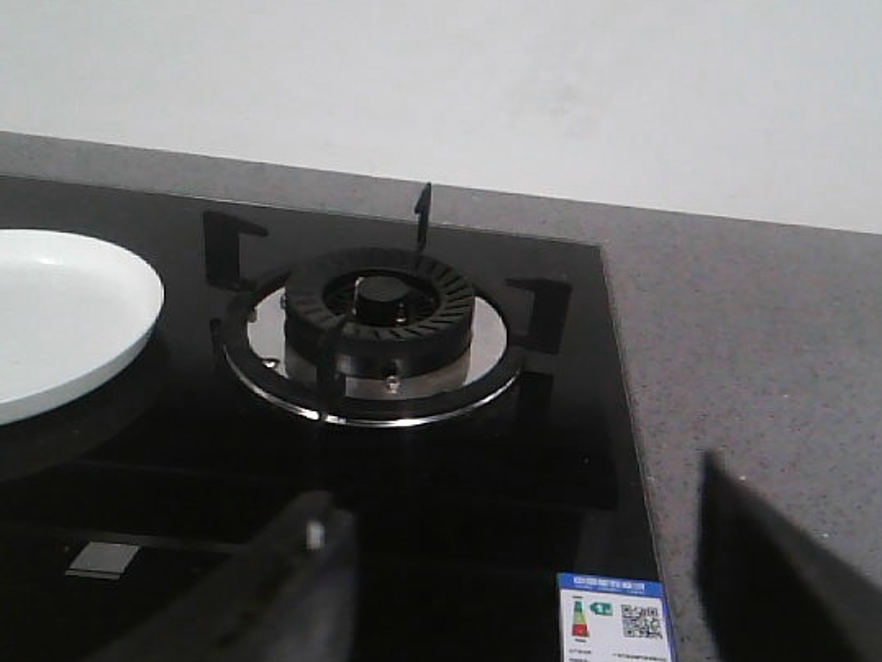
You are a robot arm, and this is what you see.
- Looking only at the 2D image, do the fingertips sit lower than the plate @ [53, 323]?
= yes
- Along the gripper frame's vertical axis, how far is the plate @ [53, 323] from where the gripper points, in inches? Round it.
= down 3
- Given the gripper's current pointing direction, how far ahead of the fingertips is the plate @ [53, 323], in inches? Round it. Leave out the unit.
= 13
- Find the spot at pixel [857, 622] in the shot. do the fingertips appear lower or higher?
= higher
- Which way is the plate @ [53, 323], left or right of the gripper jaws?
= left
